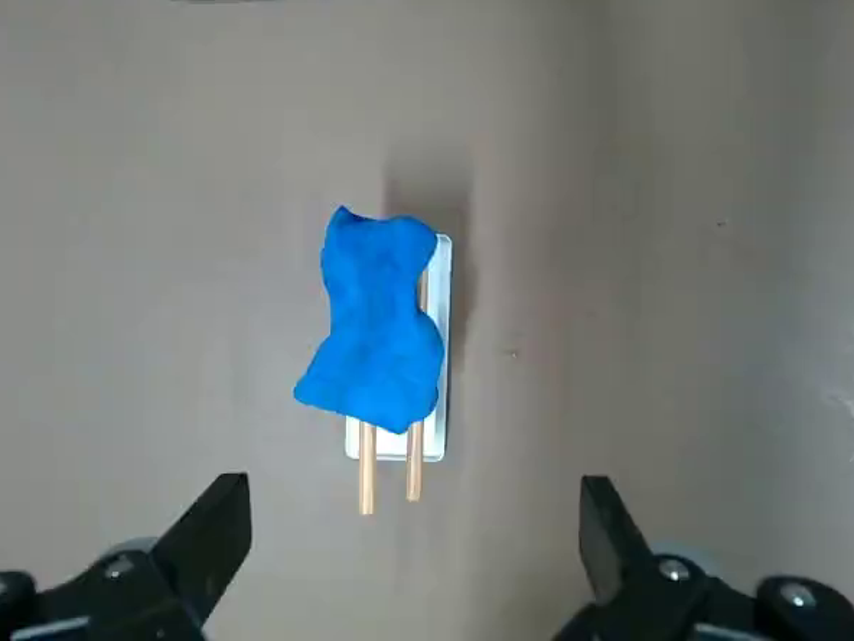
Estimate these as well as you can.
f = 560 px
What forward distance along the tool axis separates the fingertips from the bright blue rag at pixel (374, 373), in cm?
The bright blue rag is 26.1 centimeters ahead.
What is the lateral distance, with direction, from the gripper tips to the bright blue rag, in cm?
Approximately 5.2 centimeters to the left.
